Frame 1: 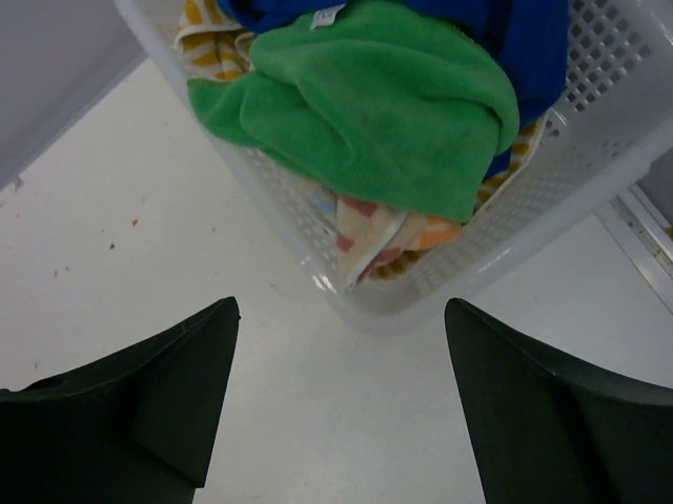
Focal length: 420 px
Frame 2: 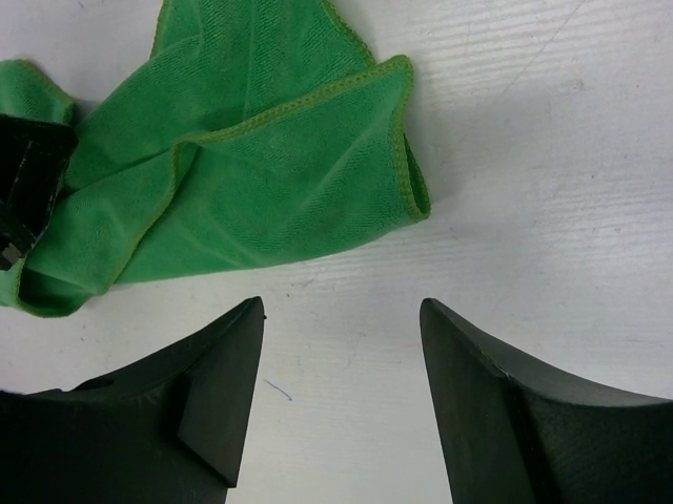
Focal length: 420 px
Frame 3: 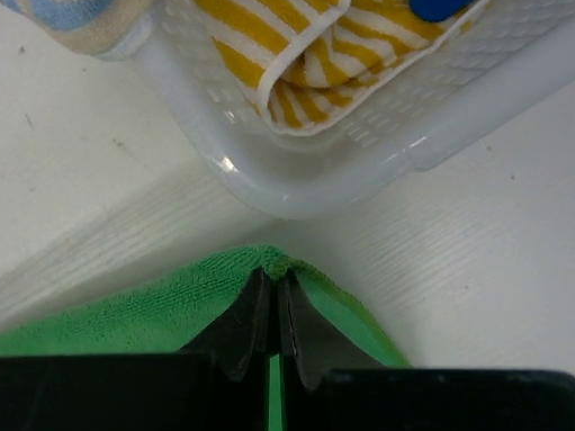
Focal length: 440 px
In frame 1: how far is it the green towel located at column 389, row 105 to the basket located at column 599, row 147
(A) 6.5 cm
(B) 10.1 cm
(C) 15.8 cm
(C)

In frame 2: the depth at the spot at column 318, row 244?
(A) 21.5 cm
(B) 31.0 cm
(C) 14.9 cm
(A)

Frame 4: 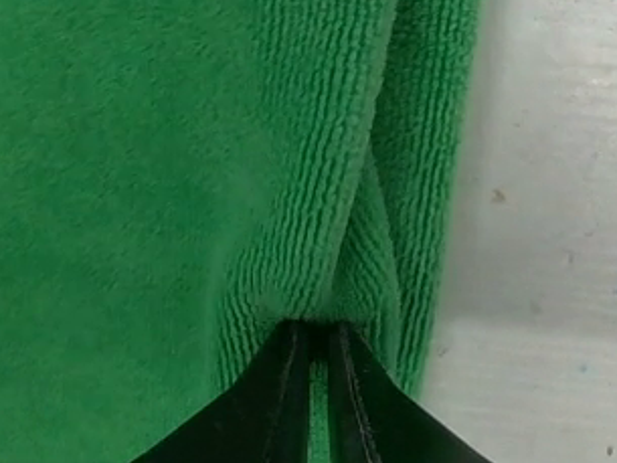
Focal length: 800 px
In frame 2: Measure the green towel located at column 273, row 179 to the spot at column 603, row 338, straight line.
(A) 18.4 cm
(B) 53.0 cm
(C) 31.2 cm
(A)

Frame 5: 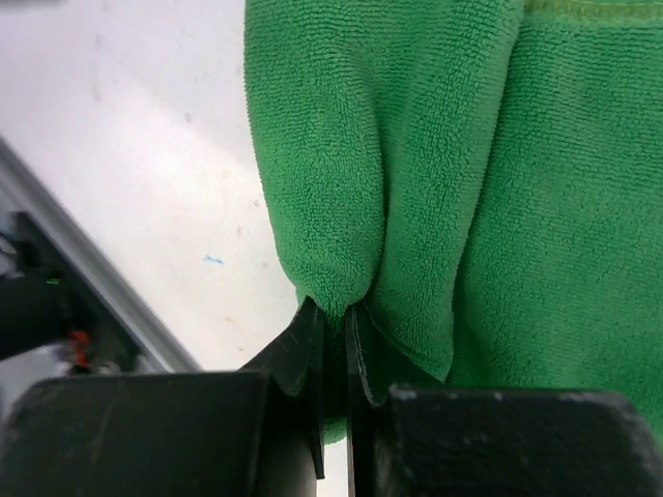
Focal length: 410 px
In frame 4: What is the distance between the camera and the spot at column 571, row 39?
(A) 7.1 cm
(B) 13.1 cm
(B)

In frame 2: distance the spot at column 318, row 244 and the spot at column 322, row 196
2.7 cm

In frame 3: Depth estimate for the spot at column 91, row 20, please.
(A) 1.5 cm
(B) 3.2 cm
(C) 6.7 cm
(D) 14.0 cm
(D)

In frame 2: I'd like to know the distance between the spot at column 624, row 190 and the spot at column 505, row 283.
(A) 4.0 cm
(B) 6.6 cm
(B)

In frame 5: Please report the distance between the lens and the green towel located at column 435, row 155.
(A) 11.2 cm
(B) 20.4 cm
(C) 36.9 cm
(A)

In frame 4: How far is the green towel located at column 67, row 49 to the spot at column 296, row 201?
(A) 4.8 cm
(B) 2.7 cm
(A)

